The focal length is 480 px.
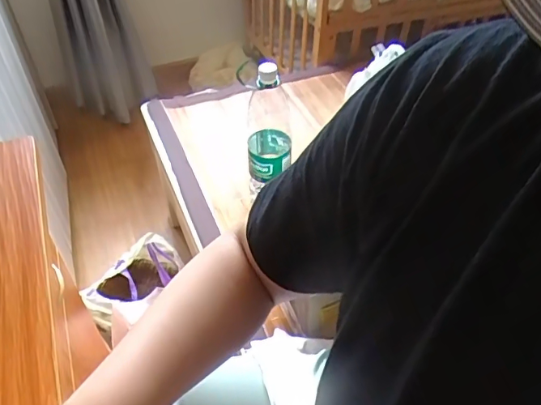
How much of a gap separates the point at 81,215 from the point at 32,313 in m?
1.067

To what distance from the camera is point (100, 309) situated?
1.082 metres

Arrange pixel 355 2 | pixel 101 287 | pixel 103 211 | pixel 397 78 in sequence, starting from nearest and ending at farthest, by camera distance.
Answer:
1. pixel 397 78
2. pixel 101 287
3. pixel 355 2
4. pixel 103 211

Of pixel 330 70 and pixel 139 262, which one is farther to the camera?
pixel 330 70

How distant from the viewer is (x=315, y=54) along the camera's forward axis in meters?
1.417

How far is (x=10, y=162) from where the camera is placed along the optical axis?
23.32 inches

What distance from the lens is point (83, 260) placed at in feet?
4.656

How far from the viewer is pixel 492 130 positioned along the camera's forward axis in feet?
0.777

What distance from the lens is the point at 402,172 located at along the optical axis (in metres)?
0.269

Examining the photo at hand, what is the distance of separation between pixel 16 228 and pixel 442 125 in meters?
0.465

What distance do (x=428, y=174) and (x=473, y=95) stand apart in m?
0.047

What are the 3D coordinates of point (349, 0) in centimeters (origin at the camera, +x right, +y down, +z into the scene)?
(21.7, -55.5, 130.6)

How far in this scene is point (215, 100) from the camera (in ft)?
4.269

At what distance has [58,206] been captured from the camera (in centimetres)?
132.5

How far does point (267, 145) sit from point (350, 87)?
239 mm

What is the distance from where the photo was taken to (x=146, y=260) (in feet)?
4.059

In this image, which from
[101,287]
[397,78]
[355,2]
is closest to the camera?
[397,78]

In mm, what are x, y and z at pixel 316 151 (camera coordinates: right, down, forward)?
(35, -39, 359)

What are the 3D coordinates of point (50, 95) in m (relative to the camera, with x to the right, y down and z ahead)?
(-0.852, -0.412, 1.842)

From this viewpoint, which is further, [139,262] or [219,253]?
[139,262]

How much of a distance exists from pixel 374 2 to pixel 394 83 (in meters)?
1.168

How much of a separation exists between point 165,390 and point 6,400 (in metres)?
0.140

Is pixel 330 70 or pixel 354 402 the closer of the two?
pixel 354 402
